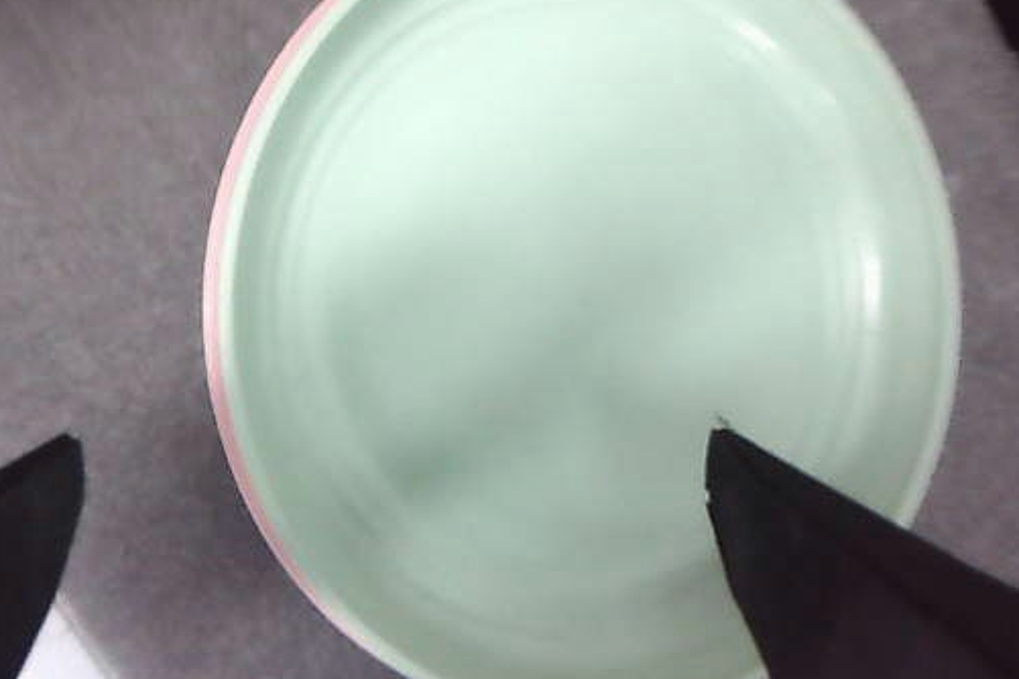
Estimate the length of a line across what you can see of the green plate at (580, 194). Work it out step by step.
Actual span ≈ 19.9 cm
Edge pixels: (307, 590), (850, 12)
Span in the image = √((850 − 307)² + (590 − 12)²) = 793 px
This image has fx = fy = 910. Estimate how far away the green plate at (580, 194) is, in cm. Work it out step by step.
Distance from the camera = focal length × actual span ÷ span in the image = 910 × 19.9 ÷ 793 = 22.8 cm
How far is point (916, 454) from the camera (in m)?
0.249
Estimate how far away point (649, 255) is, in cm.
25.6
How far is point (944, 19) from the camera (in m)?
0.309
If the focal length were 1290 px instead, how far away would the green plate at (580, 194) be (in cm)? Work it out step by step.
Distance from the camera = focal length × actual span ÷ span in the image = 1290 × 19.9 ÷ 793 = 32.4 cm
